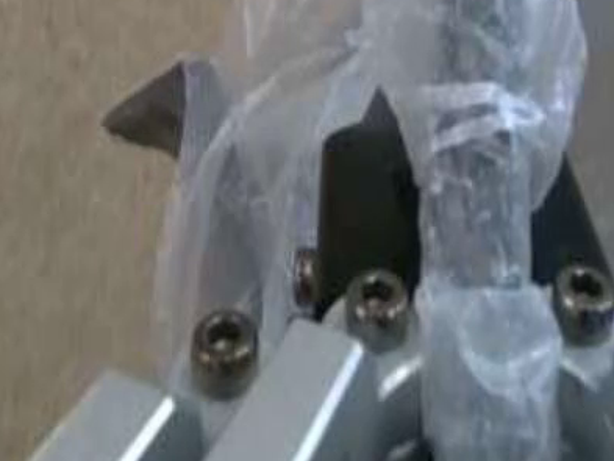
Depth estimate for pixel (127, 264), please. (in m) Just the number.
0.42
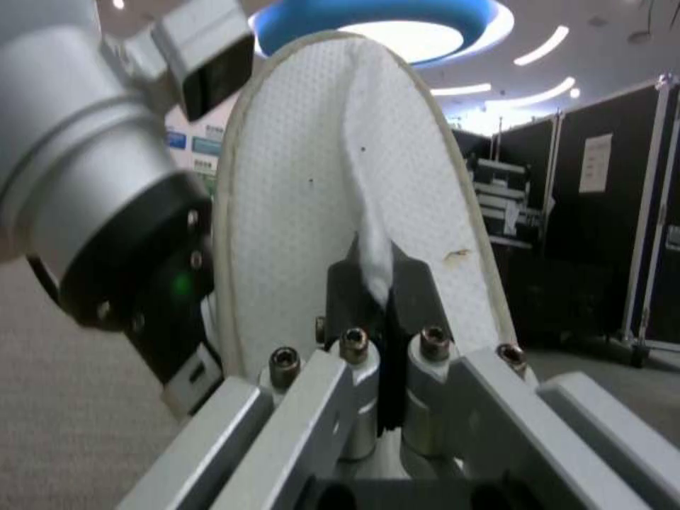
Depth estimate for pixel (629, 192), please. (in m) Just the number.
2.02
